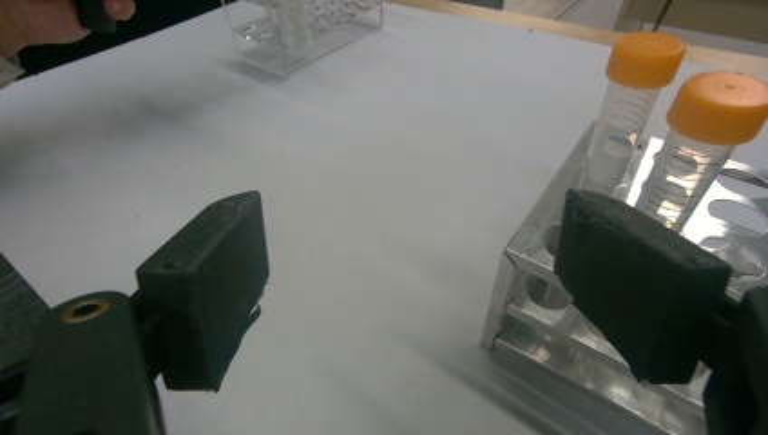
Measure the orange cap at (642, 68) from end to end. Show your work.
True size ~ 1.9 cm
Edges: (638, 88), (652, 34)
Size in pixels = sqrt((652 - 638)**2 + (88 - 34)**2) = 56 px
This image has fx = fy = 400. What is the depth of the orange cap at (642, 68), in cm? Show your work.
Depth = focal length * true size / size in pixels = 400 * 1.9 / 56 = 13.6 cm
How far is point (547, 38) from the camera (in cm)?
43.3
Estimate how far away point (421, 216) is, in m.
0.26
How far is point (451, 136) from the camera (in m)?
0.31
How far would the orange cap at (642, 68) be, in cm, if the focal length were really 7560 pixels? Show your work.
Depth = focal length * true size / size in pixels = 7560 * 1.9 / 56 = 256.5 cm
